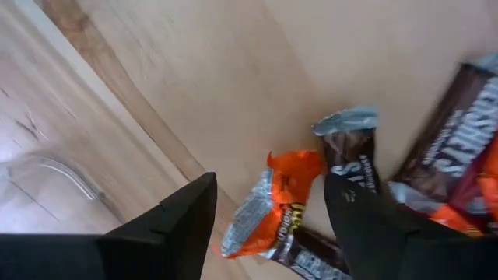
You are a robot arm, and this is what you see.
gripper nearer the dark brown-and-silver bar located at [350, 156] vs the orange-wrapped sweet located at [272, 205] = orange-wrapped sweet
